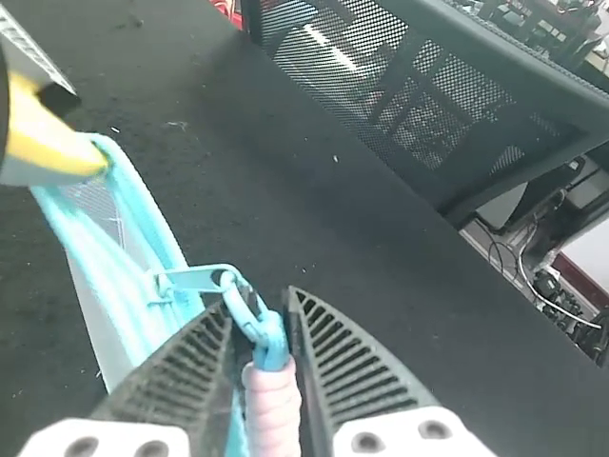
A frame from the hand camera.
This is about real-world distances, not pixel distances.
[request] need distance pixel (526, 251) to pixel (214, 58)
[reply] The estimated distance from pixel (214, 58) to pixel (526, 251) is 160.7 centimetres.
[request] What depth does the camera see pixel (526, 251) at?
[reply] In camera coordinates, pixel (526, 251) has a depth of 173.3 centimetres.
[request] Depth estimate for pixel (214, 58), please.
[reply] By my estimate, pixel (214, 58) is 52.5 centimetres from the camera.
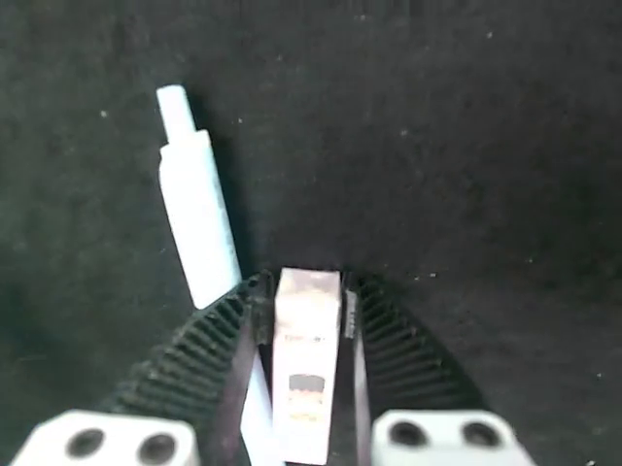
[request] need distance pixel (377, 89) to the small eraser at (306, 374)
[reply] The estimated distance from the small eraser at (306, 374) to pixel (377, 89) is 7.7 centimetres.
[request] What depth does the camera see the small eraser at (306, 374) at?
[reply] In camera coordinates, the small eraser at (306, 374) has a depth of 12.2 centimetres.
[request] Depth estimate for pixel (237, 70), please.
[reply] By my estimate, pixel (237, 70) is 9.8 centimetres from the camera.
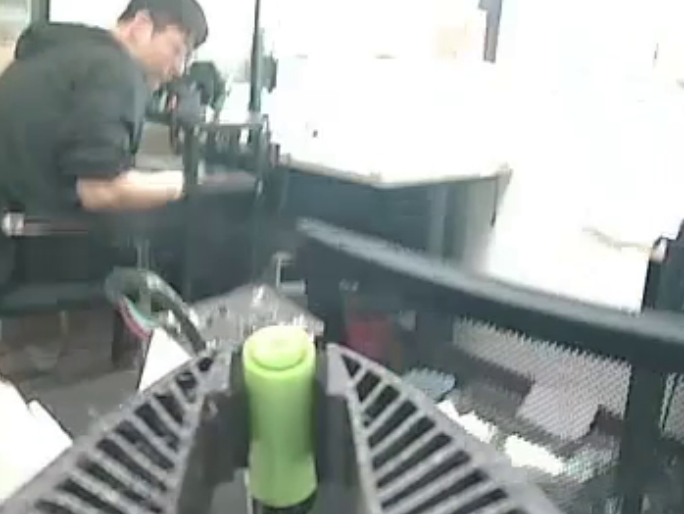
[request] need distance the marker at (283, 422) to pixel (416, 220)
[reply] The estimated distance from pixel (416, 220) to the marker at (283, 422) is 217.8 centimetres.
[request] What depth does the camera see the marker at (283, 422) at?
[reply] In camera coordinates, the marker at (283, 422) has a depth of 12.2 centimetres.
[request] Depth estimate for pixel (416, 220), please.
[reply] By my estimate, pixel (416, 220) is 228.8 centimetres from the camera.
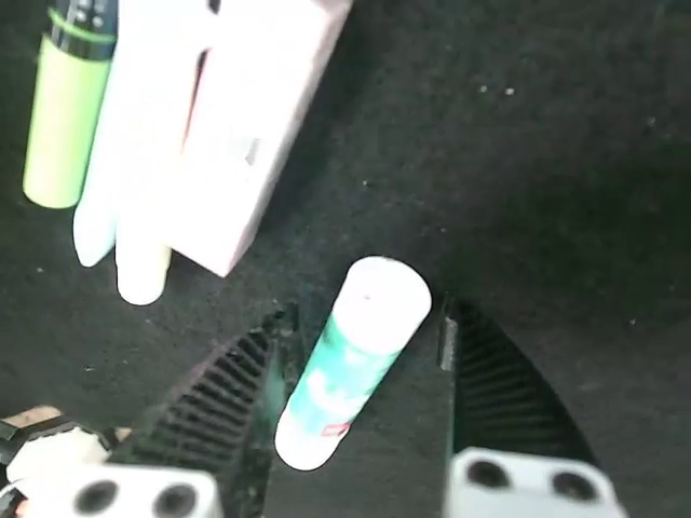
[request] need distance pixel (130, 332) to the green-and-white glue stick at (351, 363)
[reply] The estimated distance from the green-and-white glue stick at (351, 363) to pixel (130, 332) is 8.4 centimetres.
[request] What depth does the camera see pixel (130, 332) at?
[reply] In camera coordinates, pixel (130, 332) has a depth of 16.5 centimetres.
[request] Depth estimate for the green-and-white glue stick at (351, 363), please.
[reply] By my estimate, the green-and-white glue stick at (351, 363) is 12.4 centimetres from the camera.
